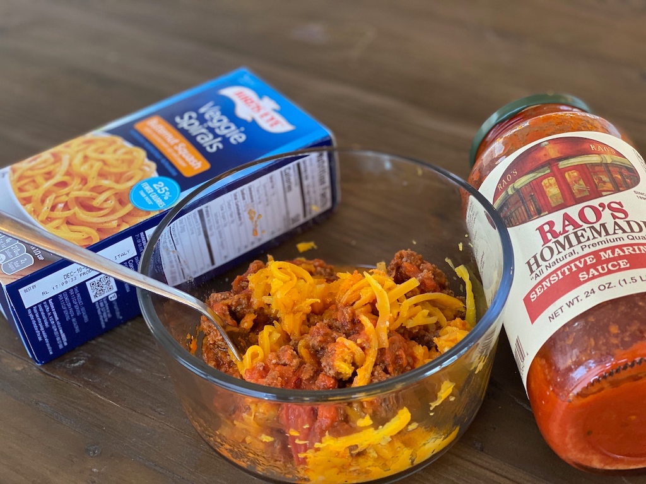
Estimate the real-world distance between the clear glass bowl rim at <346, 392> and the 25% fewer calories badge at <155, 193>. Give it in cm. Approximately 16.8 cm
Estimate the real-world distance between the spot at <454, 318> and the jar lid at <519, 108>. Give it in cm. Approximately 10.9 cm
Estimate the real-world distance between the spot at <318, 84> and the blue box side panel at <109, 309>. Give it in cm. Approximately 24.1 cm
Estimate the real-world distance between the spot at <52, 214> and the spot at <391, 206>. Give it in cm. Approximately 18.6 cm
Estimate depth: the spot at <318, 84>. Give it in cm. Approximately 69.7 cm
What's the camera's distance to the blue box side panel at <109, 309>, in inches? Approximately 20.8 in
